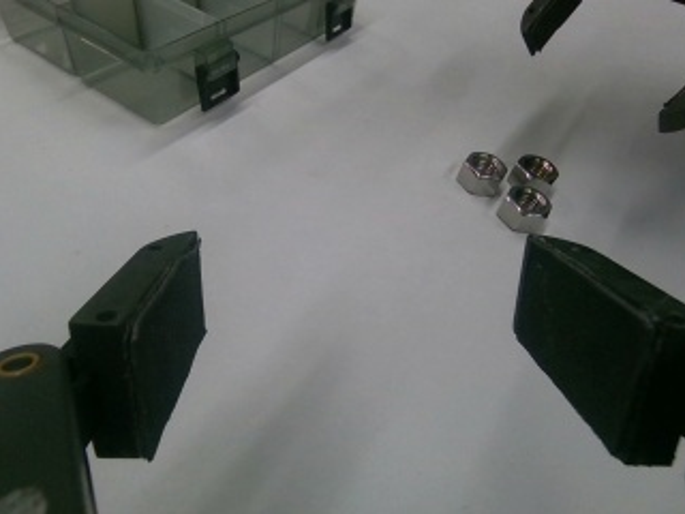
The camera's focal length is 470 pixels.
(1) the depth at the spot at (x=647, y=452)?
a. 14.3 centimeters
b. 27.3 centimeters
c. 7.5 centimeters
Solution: c
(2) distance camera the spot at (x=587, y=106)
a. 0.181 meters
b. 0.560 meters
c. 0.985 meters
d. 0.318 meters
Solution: d
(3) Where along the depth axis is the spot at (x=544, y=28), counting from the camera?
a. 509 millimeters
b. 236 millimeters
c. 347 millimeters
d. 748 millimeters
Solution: b
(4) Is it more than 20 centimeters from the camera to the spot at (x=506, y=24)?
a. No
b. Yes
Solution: b
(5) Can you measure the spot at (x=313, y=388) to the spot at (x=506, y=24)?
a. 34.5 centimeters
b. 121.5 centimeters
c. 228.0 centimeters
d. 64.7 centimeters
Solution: a
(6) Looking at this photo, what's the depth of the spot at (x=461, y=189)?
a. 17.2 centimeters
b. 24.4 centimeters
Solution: b
